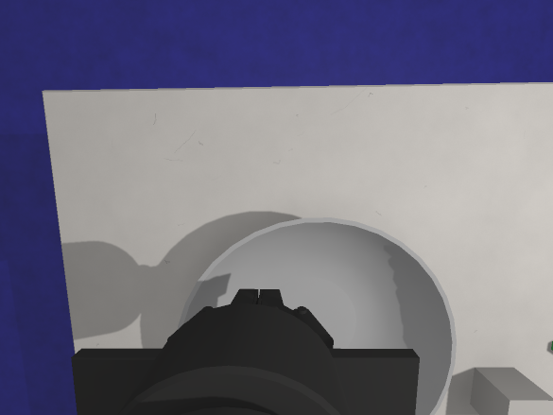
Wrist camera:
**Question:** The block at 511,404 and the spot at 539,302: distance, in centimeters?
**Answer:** roughly 8.7 centimeters

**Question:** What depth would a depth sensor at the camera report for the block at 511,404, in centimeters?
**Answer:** roughly 19.4 centimeters

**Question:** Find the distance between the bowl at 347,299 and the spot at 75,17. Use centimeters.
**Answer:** roughly 103.1 centimeters

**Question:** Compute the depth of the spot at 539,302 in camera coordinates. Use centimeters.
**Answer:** roughly 22.4 centimeters

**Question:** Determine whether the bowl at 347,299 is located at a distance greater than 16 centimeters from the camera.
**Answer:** yes

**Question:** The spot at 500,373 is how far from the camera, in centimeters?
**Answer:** roughly 22.2 centimeters

